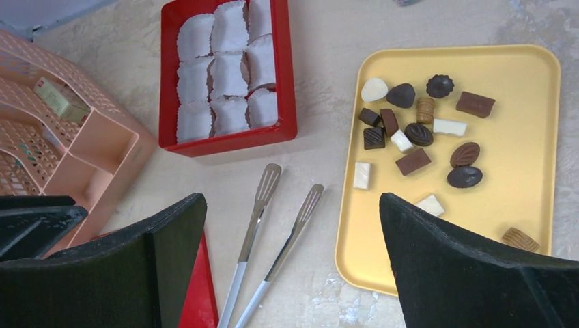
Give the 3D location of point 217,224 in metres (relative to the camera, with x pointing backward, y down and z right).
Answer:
(-0.455, 0.085, -0.120)

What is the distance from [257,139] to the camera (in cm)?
41.5

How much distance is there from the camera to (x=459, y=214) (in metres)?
0.34

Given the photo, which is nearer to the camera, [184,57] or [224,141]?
[224,141]

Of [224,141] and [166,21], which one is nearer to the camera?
[224,141]

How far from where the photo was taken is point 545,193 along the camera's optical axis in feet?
1.03

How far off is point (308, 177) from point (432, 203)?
161mm

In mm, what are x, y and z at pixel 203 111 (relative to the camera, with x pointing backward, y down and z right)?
(-473, -93, -146)

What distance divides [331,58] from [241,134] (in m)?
0.17

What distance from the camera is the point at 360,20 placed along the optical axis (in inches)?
16.66

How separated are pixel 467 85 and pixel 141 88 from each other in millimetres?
541

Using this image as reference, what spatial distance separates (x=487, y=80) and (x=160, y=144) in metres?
0.45

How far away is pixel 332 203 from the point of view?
0.40 meters

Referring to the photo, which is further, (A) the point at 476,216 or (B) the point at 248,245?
(B) the point at 248,245

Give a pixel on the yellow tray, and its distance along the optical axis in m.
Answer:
[526, 137], 0.330 m

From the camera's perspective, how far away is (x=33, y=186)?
0.60 metres

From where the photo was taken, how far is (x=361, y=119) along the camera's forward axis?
0.39m

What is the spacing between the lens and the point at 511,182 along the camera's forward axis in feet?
1.08
